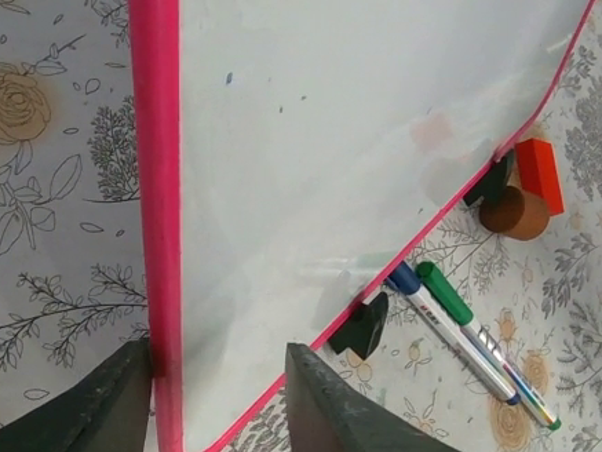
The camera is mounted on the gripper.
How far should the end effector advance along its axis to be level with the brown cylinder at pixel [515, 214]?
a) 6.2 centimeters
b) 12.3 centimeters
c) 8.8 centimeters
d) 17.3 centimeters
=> d
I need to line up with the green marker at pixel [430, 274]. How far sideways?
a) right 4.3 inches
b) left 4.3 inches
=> a
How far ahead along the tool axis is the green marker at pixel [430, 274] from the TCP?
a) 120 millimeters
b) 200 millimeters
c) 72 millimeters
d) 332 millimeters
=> a
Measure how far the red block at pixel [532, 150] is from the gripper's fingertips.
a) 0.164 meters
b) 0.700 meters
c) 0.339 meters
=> c
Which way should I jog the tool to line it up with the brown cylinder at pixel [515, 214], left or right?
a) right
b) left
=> a
